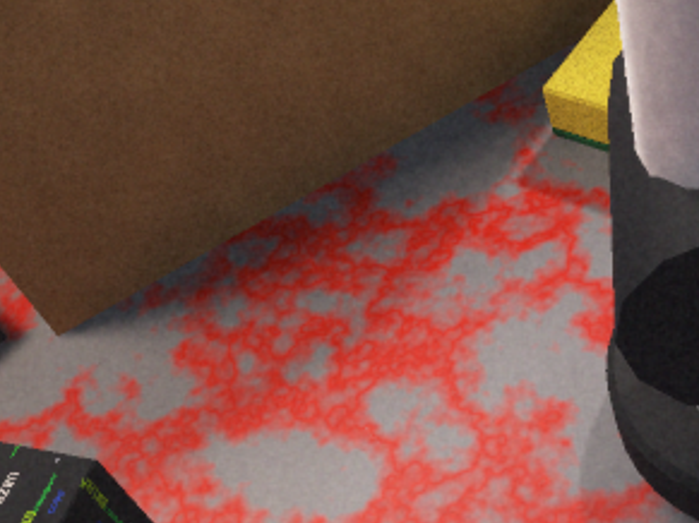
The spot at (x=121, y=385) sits 0.661 metres from the camera.
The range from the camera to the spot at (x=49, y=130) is 0.613 metres.
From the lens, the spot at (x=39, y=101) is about 0.600 metres away.
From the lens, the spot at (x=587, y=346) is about 0.586 metres away.
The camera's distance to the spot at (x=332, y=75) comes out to 0.663 metres.
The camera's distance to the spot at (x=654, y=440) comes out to 0.504 metres.
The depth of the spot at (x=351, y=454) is 0.589 metres.
